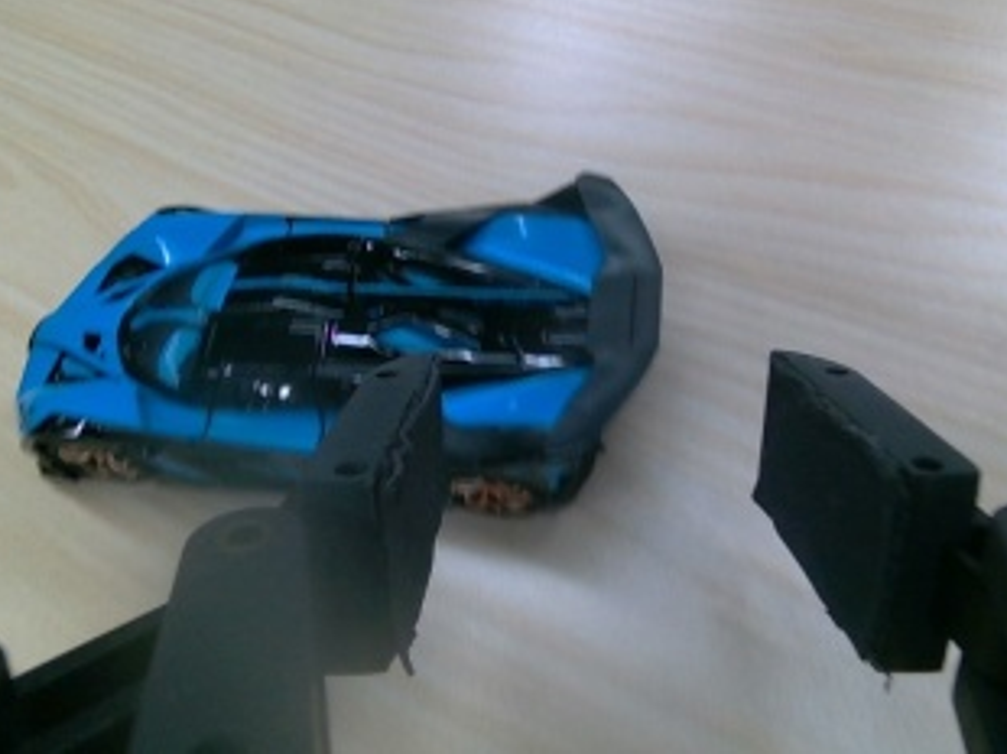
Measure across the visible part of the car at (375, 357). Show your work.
Physical size ≈ 14.3 cm
Edges: (19, 388), (657, 334)
Apparent size = √((657 - 19)² + (388 - 334)²) = 640 px
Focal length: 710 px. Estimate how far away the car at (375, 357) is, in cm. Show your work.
Depth = focal length × physical size / apparent size = 710 × 14.3 / 640 = 15.9 cm
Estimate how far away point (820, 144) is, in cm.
19.4
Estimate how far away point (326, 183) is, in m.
0.211
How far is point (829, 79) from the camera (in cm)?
20.8
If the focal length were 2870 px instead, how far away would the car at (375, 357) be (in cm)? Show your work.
Depth = focal length × physical size / apparent size = 2870 × 14.3 / 640 = 64.1 cm
